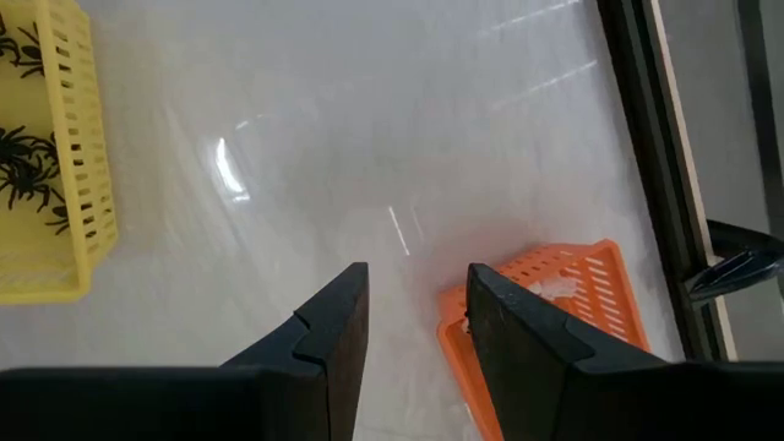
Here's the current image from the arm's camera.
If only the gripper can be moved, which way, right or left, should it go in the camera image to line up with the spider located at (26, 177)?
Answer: Left
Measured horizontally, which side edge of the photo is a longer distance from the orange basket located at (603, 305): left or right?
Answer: Left
